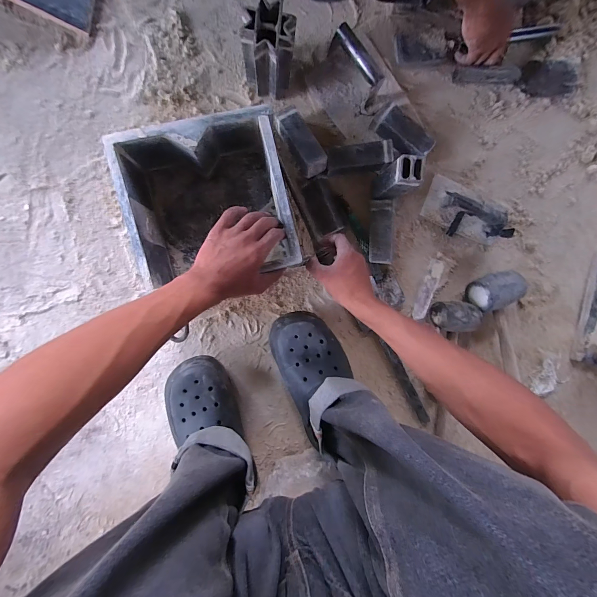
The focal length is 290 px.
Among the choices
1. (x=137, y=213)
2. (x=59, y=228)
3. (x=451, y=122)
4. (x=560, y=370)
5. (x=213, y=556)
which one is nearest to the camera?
(x=213, y=556)

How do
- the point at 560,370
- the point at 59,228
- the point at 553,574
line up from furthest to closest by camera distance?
1. the point at 560,370
2. the point at 59,228
3. the point at 553,574

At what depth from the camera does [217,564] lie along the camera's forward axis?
0.236 meters

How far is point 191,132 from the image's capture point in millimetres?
402

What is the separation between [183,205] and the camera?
1.679ft

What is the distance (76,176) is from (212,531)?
22.92 inches

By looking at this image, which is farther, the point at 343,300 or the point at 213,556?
the point at 343,300

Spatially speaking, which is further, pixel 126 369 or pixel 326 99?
pixel 326 99

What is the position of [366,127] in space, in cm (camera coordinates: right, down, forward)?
(12.9, -32.3, 54.9)

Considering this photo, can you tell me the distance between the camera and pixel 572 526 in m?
0.143

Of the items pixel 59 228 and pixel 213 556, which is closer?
pixel 213 556

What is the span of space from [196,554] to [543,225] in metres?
0.803

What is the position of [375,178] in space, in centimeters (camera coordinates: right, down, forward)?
(14.8, -23.0, 56.0)

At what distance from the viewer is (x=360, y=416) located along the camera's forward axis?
1.022 ft

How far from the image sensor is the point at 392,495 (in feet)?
0.759

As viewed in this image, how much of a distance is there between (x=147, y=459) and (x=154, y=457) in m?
0.013

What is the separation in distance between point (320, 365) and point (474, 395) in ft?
0.783

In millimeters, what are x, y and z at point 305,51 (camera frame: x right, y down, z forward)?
(12, -453, 534)

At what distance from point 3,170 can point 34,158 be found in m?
0.057

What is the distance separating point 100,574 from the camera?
0.164 m

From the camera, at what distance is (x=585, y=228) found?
632 mm

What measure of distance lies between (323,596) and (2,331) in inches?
24.83

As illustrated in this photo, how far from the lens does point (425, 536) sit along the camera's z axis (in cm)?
17.9
